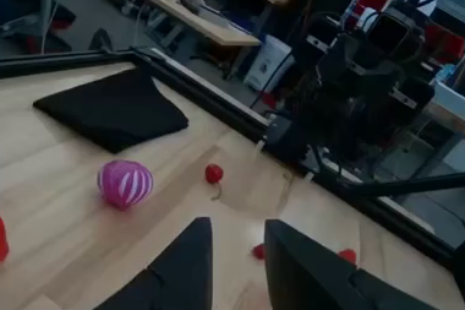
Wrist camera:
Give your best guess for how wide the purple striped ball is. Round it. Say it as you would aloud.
Five centimetres.

